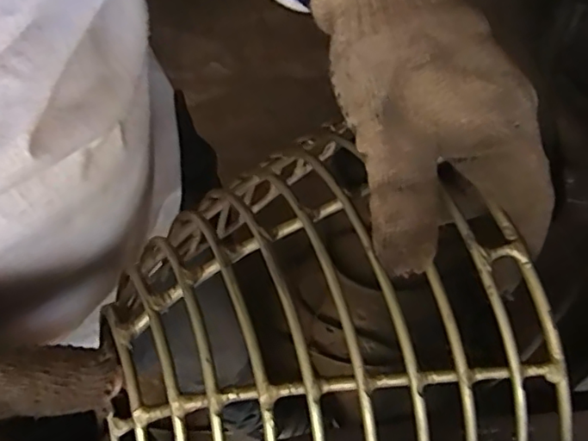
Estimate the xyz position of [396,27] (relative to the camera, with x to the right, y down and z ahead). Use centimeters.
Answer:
(4.2, -7.8, 22.9)

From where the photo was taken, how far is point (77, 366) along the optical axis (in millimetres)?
254

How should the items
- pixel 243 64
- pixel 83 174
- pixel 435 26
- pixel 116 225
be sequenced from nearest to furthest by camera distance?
pixel 435 26 < pixel 83 174 < pixel 116 225 < pixel 243 64

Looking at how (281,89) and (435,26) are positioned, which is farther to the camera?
(281,89)

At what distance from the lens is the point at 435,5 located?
231 millimetres

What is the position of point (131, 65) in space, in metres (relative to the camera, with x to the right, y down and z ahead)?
(-0.081, -0.079, 0.306)

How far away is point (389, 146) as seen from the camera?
0.23 metres

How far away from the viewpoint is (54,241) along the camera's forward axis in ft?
0.96

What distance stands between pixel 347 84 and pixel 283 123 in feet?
4.49

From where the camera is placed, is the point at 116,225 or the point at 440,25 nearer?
the point at 440,25

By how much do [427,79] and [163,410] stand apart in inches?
6.99

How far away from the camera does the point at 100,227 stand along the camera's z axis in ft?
1.02

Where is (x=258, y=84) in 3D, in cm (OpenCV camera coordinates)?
(-9.1, -37.5, 161.9)

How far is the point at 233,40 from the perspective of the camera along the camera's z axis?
1.64m

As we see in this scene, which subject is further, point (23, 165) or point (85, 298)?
point (85, 298)

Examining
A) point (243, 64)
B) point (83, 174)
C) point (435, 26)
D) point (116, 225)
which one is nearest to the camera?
point (435, 26)

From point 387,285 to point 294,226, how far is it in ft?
0.17

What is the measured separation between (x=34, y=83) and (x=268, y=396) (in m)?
0.16

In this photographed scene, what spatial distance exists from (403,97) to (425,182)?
3.5 centimetres

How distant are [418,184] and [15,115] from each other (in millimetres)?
161

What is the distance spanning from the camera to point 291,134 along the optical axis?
1.61m

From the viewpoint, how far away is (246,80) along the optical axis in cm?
160.1

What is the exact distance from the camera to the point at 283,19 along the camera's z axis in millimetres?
1833
